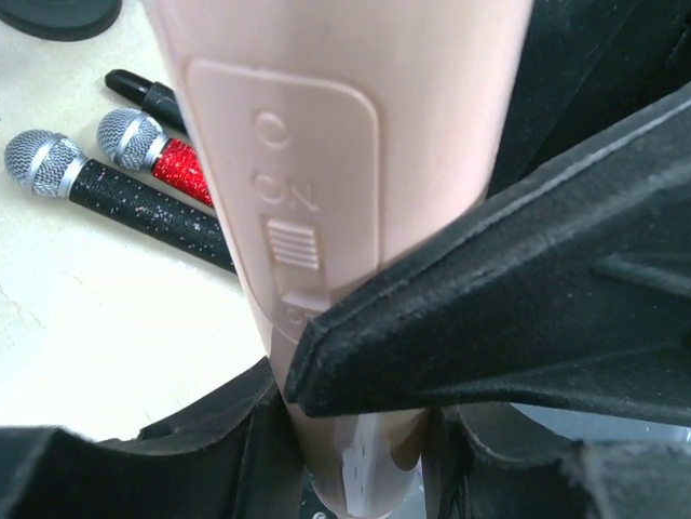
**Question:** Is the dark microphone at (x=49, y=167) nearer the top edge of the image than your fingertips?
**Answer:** Yes.

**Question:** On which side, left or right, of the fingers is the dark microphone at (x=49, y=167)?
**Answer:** Pretty sure it's left.

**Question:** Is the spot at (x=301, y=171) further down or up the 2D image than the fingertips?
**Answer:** The spot at (x=301, y=171) is further up in the 2D image.

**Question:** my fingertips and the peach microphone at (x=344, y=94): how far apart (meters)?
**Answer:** roughly 0.111 m

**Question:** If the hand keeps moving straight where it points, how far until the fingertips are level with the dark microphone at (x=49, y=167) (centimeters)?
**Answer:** Approximately 20.1 cm.

